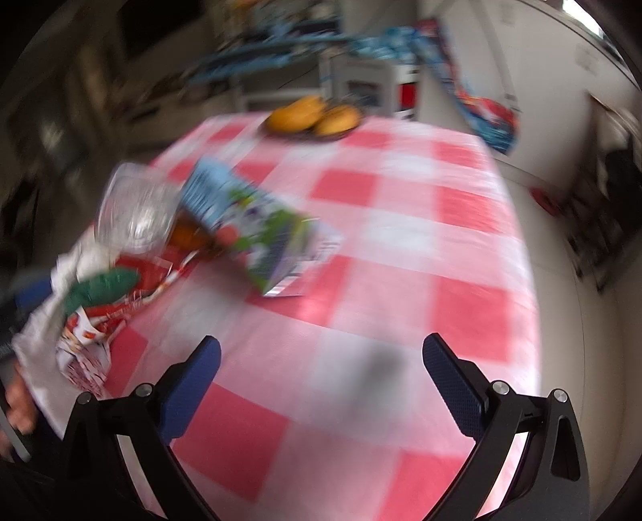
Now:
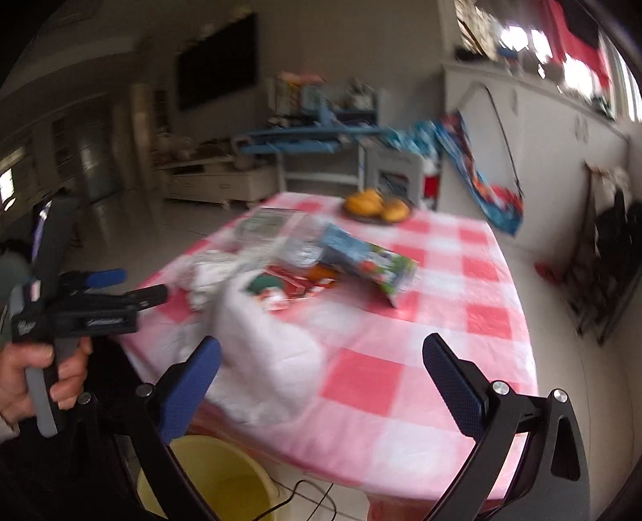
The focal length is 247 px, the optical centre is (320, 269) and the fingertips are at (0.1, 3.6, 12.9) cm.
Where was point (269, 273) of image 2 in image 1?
[116, 266]
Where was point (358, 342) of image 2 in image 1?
[226, 366]
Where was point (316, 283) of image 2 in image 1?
[179, 264]
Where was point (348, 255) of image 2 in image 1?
[206, 217]
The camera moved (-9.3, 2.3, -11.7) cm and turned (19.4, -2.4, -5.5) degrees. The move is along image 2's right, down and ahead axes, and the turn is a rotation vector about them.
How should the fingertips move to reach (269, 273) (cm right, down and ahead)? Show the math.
Same point in image 1: (116, 266)
Lens distortion: too large to triangulate
Depth ≈ 27.8 cm
Right of the camera ≈ -5.9 cm
Down from the camera ≈ 0.5 cm
From the fingertips = (right, down, depth) - fingertips = (-5.9, 0.5, 27.8) - (0.1, 3.6, 12.9) = (-6.0, -3.1, 14.9) cm
Between the fingers? no
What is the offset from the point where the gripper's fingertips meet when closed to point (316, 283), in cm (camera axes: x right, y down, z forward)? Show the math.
Same point in image 1: (179, 264)
Lens distortion: noticeable, but triangulation still works here
With the camera's turn undone = (179, 264) rotated by (-19.4, 2.4, 5.5) degrees = (184, 336)
Disparity in x = 184 - 316 = -132 px
Pixels from centre = 184 - 320 = -136 px
Depth = (focal length · move right - pixels from centre · move ahead) / disparity = (247 · (-9.3) - (-136) · (-11.7)) / (-132) = (-2297.1 - 1591.2) / (-132) = -3888.3 / (-132) = 29.5 cm
Right of the camera = (x - centre x) · depth / focal length = (316 - 320) · 29.5 / 247 = -0.5 cm
Down from the camera = (y - centre y) · depth / focal length = (283 - 269) · 29.5 / 247 = 1.7 cm
From the fingertips = (right, down, depth) - fingertips = (-0.5, 1.7, 29.5) - (0.1, 3.6, 12.9) = (-0.6, -1.9, 16.6) cm
Between the fingers? no
